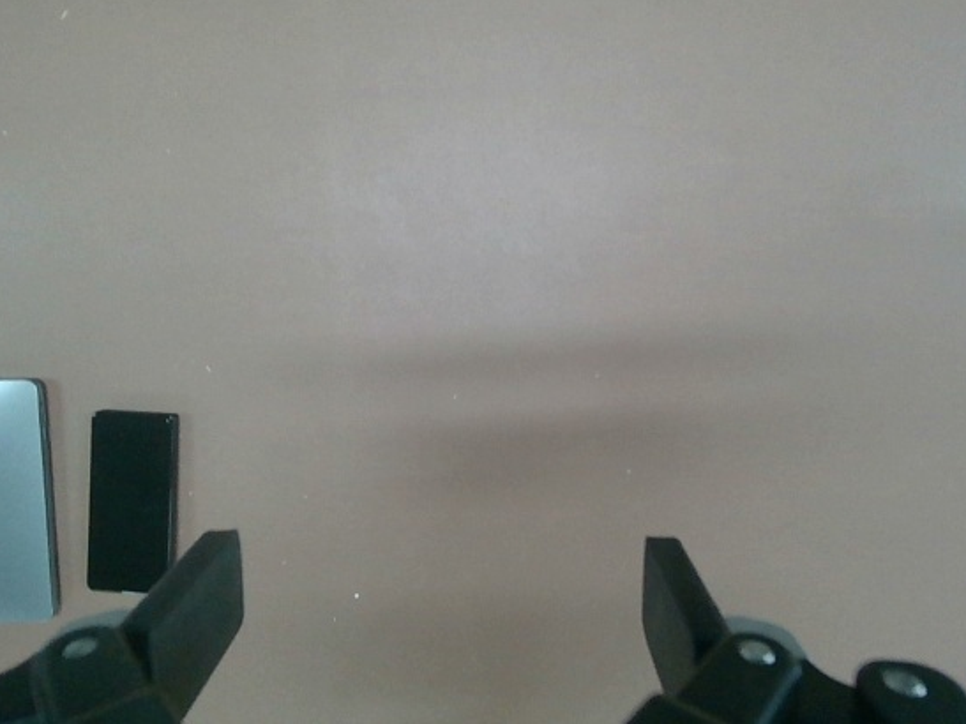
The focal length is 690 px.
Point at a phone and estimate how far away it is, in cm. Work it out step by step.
Pixel: (131, 537)
Edge pixels: (130, 590), (136, 412)
Span in the image = √((136 − 130)² + (590 − 412)²) = 178 px
True span ≈ 15.7 cm
Depth = focal length × true span ÷ span in the image = 690 × 15.7 ÷ 178 = 60.9 cm
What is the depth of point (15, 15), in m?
0.56
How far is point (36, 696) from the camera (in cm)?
9.8
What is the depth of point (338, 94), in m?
0.56
